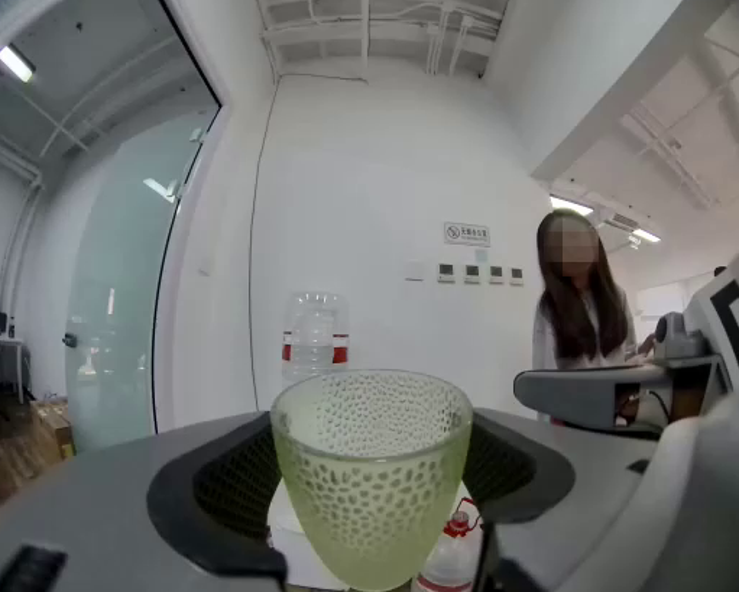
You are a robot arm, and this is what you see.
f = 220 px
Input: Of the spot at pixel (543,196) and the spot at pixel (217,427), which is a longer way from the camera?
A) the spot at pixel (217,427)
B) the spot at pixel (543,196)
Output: B)
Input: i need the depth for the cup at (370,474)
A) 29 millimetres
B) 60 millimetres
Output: B)
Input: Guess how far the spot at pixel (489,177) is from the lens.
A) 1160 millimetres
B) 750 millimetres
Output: A)
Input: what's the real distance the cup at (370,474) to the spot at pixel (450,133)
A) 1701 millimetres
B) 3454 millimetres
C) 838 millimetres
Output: A)
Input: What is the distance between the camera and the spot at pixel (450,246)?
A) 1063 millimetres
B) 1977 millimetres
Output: A)
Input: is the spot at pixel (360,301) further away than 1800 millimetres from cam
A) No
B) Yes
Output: A)
